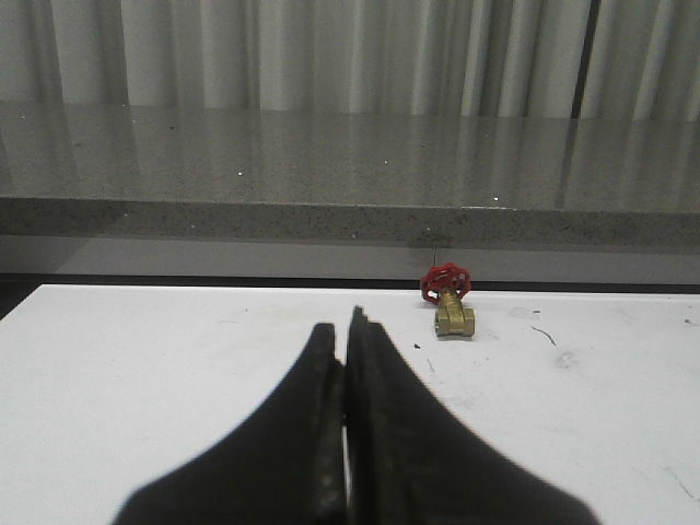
distance camera to pixel (518, 456) - 36.2 centimetres.
estimated depth of pixel (121, 56) - 111.3 centimetres.
d(pixel (518, 456), pixel (121, 56)) - 108.4 centimetres.
closer: pixel (473, 295) or pixel (679, 92) - Pixel (473, 295).
pixel (216, 408) depth - 39.8 centimetres.
